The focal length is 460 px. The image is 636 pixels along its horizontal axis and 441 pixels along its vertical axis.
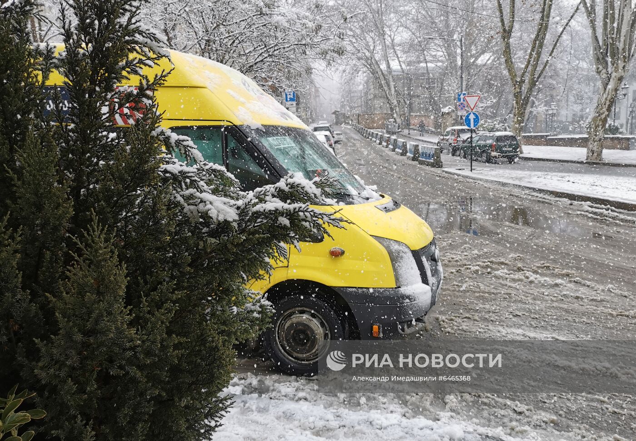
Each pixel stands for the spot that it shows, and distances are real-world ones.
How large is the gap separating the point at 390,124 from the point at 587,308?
60801 millimetres

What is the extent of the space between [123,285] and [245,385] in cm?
283

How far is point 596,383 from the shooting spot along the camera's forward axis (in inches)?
158

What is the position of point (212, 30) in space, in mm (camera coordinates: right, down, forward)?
(-2706, -4880, 11805)

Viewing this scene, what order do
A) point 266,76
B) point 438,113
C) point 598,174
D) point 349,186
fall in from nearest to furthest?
point 349,186, point 266,76, point 598,174, point 438,113

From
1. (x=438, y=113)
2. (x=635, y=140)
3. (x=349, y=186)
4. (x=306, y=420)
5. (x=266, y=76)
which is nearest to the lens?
(x=306, y=420)

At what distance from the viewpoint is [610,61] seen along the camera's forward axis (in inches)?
896

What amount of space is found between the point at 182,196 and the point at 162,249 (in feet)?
0.77

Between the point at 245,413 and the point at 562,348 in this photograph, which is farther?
the point at 562,348

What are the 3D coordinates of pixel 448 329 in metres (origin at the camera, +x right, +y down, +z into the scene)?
(1.47, 1.23, 5.17)

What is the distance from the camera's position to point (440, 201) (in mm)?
14016

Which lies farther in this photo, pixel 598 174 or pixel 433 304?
pixel 598 174

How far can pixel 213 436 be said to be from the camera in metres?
3.00

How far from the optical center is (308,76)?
18031 mm

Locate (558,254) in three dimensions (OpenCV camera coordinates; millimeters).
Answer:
(4186, 589, 7984)

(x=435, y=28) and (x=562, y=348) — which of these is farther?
(x=435, y=28)

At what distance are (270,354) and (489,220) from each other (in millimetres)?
8302

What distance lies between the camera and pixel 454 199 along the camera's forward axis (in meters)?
14.4

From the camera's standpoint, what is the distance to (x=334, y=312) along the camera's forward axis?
160 inches

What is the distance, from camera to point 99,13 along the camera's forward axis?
166 cm

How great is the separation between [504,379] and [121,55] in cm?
398

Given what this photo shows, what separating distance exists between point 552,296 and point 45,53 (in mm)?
6219

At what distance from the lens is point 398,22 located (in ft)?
160
